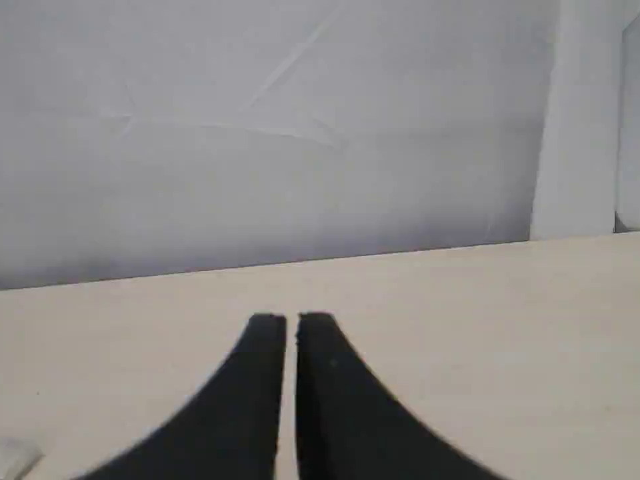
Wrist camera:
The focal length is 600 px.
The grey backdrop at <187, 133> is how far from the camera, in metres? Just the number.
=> 0.671
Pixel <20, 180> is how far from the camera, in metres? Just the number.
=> 0.682
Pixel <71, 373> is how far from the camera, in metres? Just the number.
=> 0.511
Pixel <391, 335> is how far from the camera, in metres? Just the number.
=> 0.539
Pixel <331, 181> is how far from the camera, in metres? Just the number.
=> 0.701
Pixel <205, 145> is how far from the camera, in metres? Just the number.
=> 0.678
